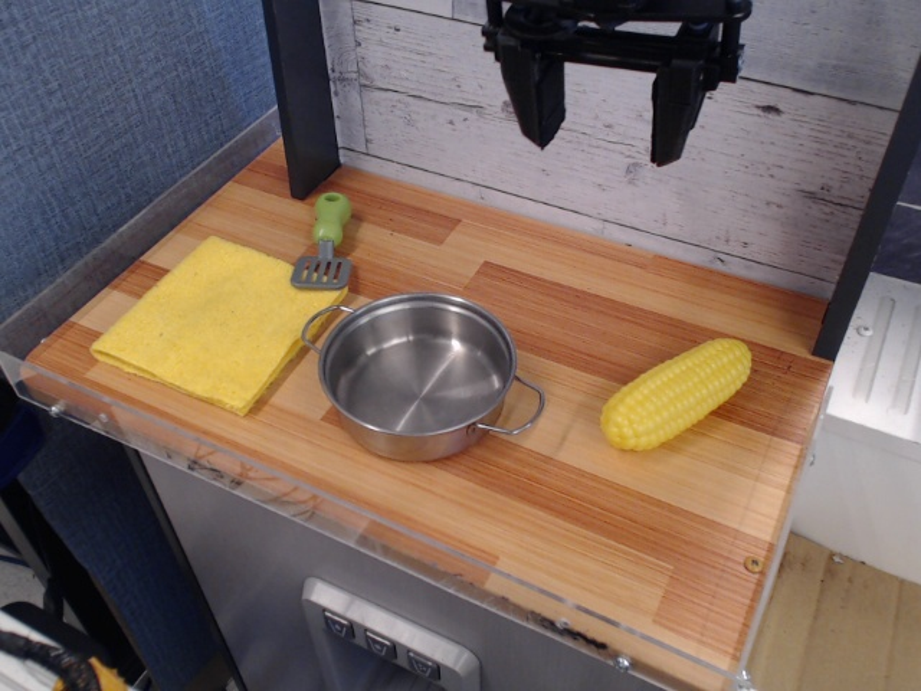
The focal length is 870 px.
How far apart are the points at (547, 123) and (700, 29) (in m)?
0.077
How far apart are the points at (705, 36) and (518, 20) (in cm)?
7.1
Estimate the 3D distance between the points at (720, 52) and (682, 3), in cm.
2.2
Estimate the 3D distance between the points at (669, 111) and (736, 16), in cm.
4.2
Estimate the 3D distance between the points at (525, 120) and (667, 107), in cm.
6.2
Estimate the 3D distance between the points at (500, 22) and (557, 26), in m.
0.023
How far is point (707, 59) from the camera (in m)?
0.313
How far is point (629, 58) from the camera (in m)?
0.326
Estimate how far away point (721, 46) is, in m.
0.309
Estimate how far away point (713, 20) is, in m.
0.298
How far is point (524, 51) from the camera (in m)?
0.333
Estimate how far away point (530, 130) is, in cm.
36.5
